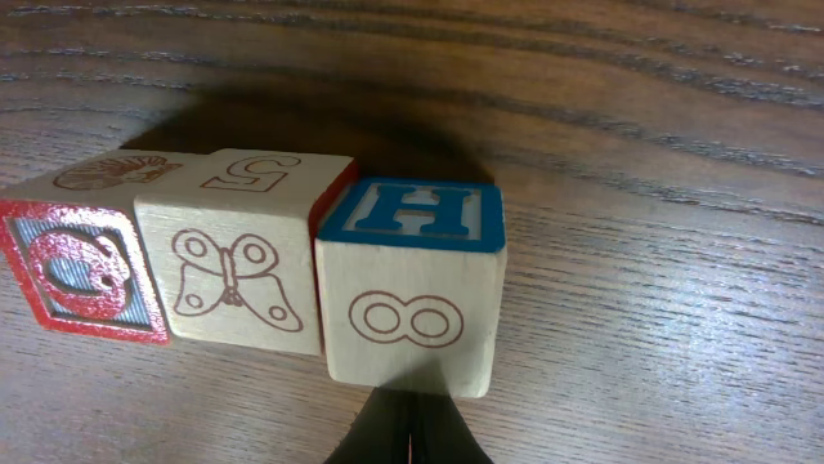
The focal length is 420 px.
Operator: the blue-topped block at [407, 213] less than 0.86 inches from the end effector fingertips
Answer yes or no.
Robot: No.
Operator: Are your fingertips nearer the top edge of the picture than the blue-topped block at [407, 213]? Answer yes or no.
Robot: No.
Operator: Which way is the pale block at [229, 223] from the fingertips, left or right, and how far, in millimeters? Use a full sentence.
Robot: Seen from the wrist camera, the pale block at [229, 223] is offset from the fingertips by 28 millimeters left.
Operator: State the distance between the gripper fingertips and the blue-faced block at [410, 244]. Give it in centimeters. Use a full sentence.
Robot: The blue-faced block at [410, 244] lies roughly 4.5 centimeters from the fingertips.
